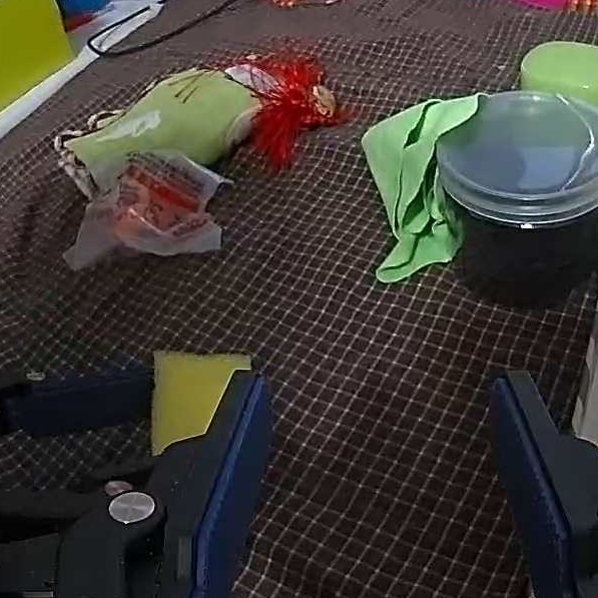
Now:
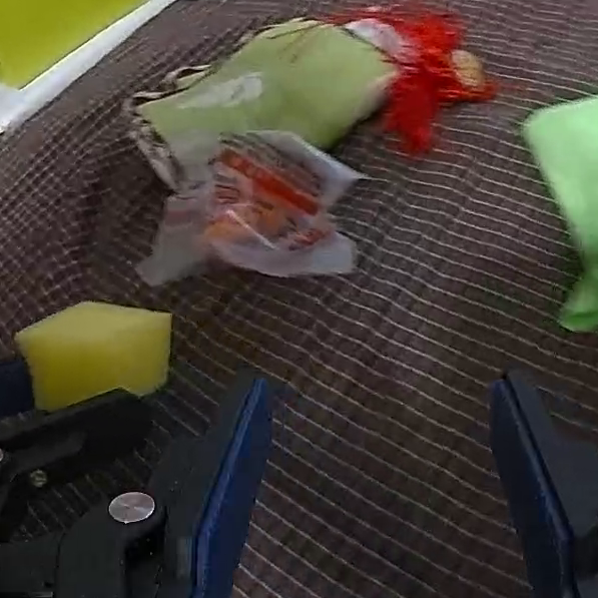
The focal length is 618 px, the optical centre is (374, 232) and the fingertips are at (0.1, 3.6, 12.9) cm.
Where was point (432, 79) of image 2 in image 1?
[293, 109]
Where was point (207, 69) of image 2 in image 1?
[121, 112]
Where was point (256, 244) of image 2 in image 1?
[150, 233]
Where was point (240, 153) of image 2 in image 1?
[140, 168]
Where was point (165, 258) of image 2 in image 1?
[84, 248]
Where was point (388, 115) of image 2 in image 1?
[258, 139]
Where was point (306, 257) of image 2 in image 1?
[186, 240]
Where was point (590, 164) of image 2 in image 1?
[397, 158]
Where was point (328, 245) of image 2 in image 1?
[203, 231]
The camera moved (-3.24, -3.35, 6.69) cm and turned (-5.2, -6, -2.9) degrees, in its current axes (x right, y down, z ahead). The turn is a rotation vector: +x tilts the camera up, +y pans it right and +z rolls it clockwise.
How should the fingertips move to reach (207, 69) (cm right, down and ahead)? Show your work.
Same point in image 1: (121, 112)
Lens distortion: too large to triangulate
Depth by eye ≈ 33.6 cm
Right of the camera ≈ -9.5 cm
Down from the camera ≈ -9.3 cm
Offset = (right, down, depth) − fingertips = (-9.5, -9.3, 33.6) − (0.1, 3.6, 12.9) = (-9.6, -12.9, 20.7) cm
Between the fingers? no
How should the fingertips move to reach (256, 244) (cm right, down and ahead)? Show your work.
Same point in image 1: (150, 233)
Lens distortion: small
Corrected for the turn = (150, 233) rotated by (5.2, 6, 2.9) degrees = (222, 168)
Disparity in y = 168 − 244 = -76 px
Pixels from centre = 168 − 232 = -64 px
Depth = (focal length × move down − pixels from centre × move ahead) / disparity = (618 × (-3.35) − (-64) × 6.69) / (-76) = (-2070.3 − (-428.16)) / (-76) = -1642.14 / (-76) = 21.6 cm
Right of the camera = (x − centre x) × depth / focal length = (256 − 374) × 21.6 / 618 = -4.1 cm
Down from the camera = (y − centre y) × depth / focal length = (244 − 232) × 21.6 / 618 = 0.4 cm
Offset = (right, down, depth) − fingertips = (-4.1, 0.4, 21.6) − (0.1, 3.6, 12.9) = (-4.2, -3.2, 8.7) cm
Between the fingers? no
